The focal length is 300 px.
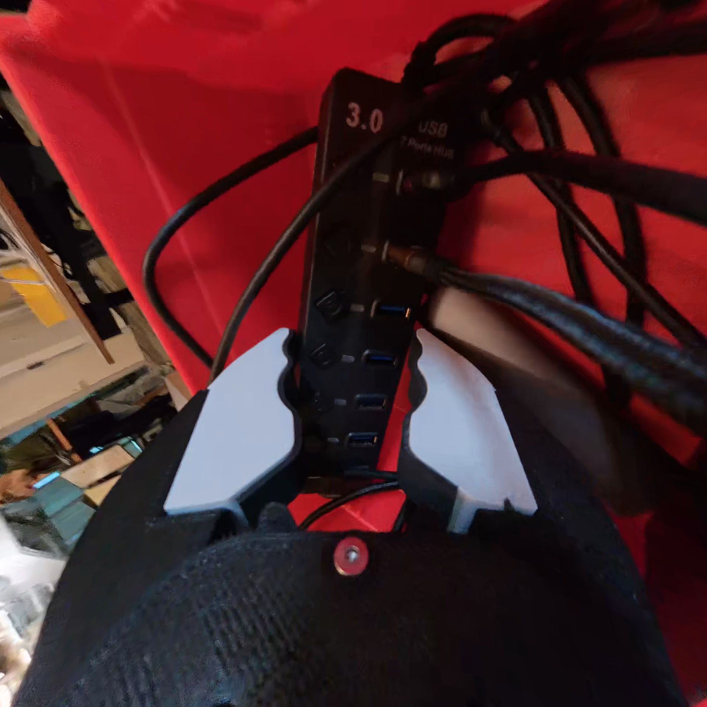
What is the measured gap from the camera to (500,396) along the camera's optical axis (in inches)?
3.55

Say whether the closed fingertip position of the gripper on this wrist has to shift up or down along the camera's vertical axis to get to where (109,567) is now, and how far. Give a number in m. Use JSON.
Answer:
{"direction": "down", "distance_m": 0.046}

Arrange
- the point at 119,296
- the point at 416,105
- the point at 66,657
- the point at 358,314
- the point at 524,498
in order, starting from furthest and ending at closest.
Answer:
1. the point at 119,296
2. the point at 358,314
3. the point at 416,105
4. the point at 524,498
5. the point at 66,657

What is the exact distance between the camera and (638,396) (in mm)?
116

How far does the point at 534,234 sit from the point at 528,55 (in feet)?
0.169

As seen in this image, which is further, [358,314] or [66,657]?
[358,314]

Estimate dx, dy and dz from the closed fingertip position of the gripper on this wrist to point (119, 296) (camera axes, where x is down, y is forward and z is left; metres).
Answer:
(-0.336, 1.656, 1.422)

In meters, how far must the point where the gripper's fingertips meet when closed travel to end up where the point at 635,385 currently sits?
0.107

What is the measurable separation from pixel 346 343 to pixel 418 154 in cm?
6.9

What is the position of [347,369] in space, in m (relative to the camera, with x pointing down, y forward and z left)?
(0.007, 0.125, 0.002)

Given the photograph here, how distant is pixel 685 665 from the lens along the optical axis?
7.6cm

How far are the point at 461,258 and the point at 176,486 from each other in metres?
0.131

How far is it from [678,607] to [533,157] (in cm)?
13.1

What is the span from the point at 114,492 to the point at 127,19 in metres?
0.114

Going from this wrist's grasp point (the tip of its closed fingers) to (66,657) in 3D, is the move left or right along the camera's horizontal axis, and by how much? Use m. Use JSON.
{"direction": "left", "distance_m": 0.040}

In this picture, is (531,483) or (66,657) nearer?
(66,657)

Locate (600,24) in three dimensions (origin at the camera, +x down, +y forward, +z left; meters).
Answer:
(-0.082, 0.074, -0.062)

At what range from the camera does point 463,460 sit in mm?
71

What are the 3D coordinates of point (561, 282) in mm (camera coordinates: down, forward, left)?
(-27, 112, -79)

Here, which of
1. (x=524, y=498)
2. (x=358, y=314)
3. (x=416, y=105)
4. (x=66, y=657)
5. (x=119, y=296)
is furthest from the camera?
(x=119, y=296)

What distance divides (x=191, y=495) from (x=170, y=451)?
0.015 metres

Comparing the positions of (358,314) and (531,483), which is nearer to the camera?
(531,483)

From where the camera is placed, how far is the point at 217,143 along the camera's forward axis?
124mm

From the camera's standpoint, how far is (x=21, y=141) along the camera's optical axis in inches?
39.80

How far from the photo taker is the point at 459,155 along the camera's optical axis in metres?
0.098

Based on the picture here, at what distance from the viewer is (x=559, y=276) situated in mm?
112

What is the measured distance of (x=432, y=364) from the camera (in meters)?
0.103
